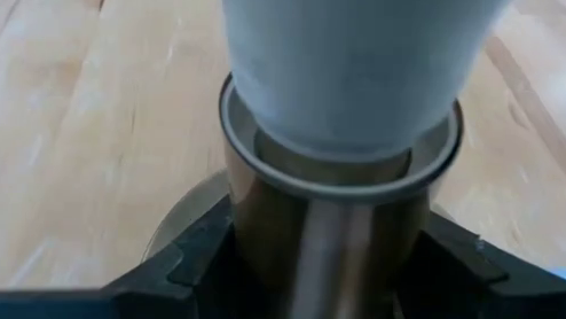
In terms of distance to the camera, between the brassy metal socket @ column 331, row 203 and pixel column 519, row 63 the larger belongs to pixel column 519, row 63.
The camera is separated from pixel column 72, row 187 by 0.140 m.
The picture puts pixel column 30, row 83 at a depth of 0.170 m.
The brassy metal socket @ column 331, row 203 lies at a distance from pixel column 388, row 95 of about 0.019 m.
Measured point to point, pixel column 72, row 187 and pixel column 108, row 43 are 0.088 m apart.
